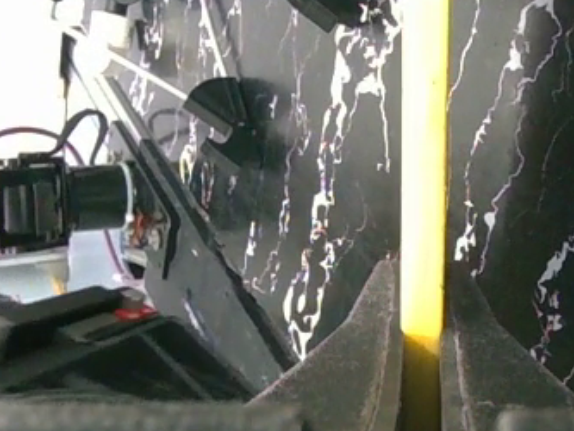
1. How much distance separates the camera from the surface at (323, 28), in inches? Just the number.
15.4
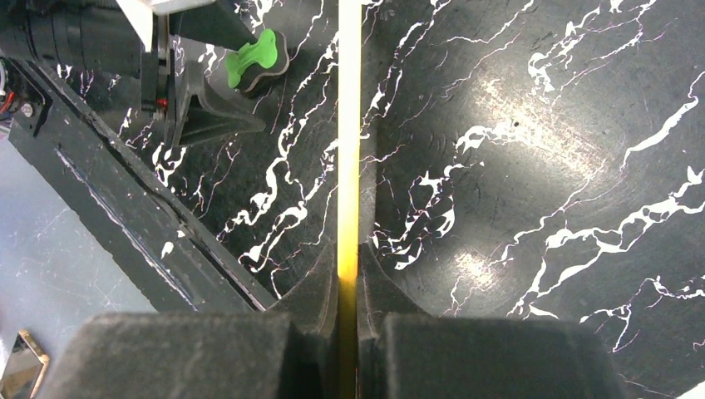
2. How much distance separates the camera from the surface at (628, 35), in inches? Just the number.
10.0
